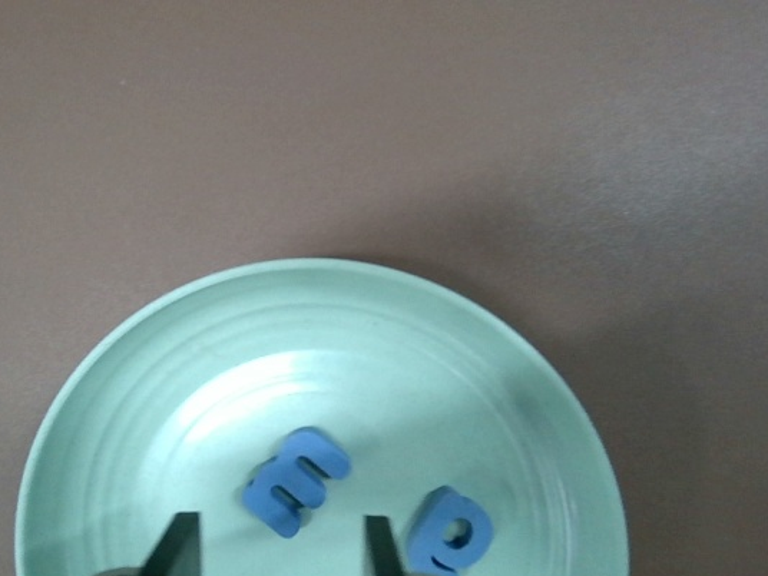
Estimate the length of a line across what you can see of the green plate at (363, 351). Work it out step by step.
Physical size ≈ 19.0 cm
Edge pixels: (25, 473), (612, 473)
Apparent size = 612 − 25 = 587 px
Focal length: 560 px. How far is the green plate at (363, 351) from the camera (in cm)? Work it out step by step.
Distance from the camera = focal length × physical size / apparent size = 560 × 19.0 / 587 = 18.1 cm
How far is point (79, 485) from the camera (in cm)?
19.7
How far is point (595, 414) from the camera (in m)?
0.196
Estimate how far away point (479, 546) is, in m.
0.192
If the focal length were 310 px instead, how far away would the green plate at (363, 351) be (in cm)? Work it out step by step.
Distance from the camera = focal length × physical size / apparent size = 310 × 19.0 / 587 = 10.0 cm
